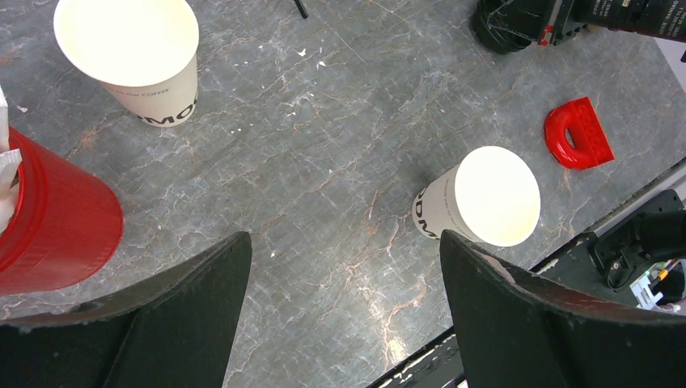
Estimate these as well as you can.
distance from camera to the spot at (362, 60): 0.419 meters
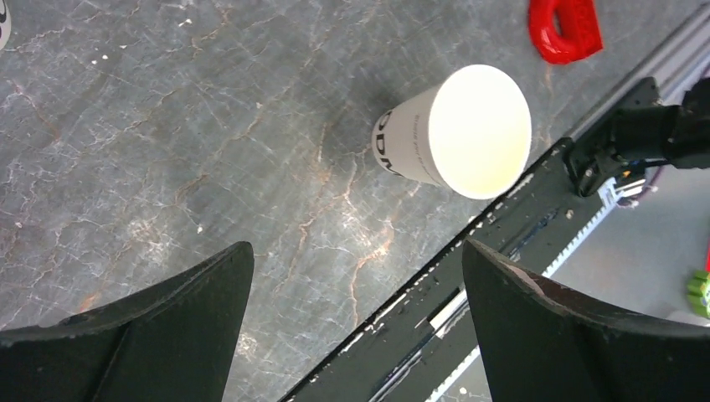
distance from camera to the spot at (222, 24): 0.269 meters
